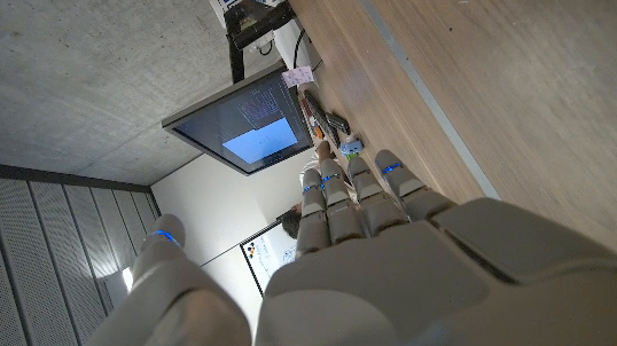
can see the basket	NO
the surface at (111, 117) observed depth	1403 millimeters
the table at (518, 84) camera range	194 millimeters
